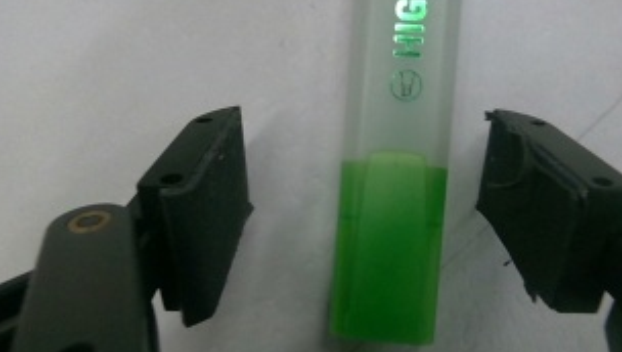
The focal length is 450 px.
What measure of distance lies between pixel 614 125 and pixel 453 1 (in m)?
0.05

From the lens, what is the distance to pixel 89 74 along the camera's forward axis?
117 mm

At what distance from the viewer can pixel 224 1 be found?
0.373 feet

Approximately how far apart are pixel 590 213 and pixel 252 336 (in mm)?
80

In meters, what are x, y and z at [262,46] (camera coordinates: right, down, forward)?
(-0.012, -0.032, 0.112)

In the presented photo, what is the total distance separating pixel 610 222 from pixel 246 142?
0.08 metres

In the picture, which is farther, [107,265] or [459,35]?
[459,35]

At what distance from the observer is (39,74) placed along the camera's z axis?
0.388 ft

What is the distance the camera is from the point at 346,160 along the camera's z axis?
0.315 feet

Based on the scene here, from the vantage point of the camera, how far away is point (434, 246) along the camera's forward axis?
9.2 centimetres

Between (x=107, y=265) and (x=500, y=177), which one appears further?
(x=500, y=177)

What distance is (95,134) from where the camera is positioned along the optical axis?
0.12m

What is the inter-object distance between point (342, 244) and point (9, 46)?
0.331 ft

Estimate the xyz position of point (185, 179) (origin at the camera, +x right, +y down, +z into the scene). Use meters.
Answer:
(-0.020, 0.001, 0.073)

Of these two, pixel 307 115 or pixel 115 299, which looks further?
pixel 307 115

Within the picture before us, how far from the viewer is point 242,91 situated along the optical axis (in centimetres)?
11.2

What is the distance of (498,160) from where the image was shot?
3.46 inches

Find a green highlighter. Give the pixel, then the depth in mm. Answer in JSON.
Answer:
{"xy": [391, 193], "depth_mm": 93}
